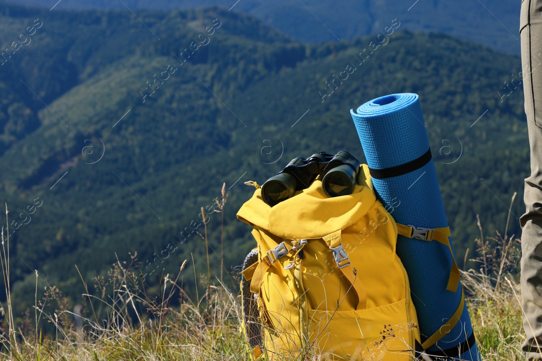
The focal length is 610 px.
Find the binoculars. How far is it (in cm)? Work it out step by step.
Position in the image: (309, 172)
Endpoints: (261, 189), (359, 165)
Span in pixels = √((359 − 261)² + (189 − 165)²) = 101 px
Real span ≈ 21.9 cm
Depth = focal length × real span / span in pixels = 610 × 21.9 / 101 = 132.3 cm
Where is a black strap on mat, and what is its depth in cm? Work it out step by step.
Position in the image: (402, 167)
Endpoints: (370, 176), (431, 157)
Span in pixels = √((431 − 370)² + (176 − 157)²) = 64 px
Real span ≈ 13.6 cm
Depth = focal length × real span / span in pixels = 610 × 13.6 / 64 = 129.6 cm
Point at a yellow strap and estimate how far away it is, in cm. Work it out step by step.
Position in the image: (348, 270)
Endpoints: (331, 233), (365, 308)
Span in pixels = √((365 − 331)² + (308 − 233)²) = 82 px
Real span ≈ 16.4 cm
Depth = focal length × real span / span in pixels = 610 × 16.4 / 82 = 122.0 cm
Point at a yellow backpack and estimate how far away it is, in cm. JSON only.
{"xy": [333, 281], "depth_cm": 123.6}
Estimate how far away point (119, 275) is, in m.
1.596
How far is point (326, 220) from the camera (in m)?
1.247
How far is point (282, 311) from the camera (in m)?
1.255
